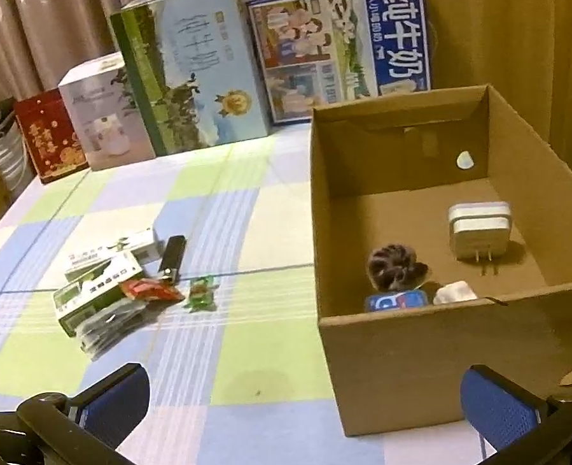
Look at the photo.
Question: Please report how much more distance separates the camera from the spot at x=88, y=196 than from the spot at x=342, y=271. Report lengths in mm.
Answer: ~275 mm.

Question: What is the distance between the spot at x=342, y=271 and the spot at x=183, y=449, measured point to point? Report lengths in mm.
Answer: ~239 mm.

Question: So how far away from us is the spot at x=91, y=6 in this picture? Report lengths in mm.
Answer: ~1490 mm.

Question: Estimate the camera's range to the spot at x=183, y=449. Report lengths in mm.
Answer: ~359 mm.

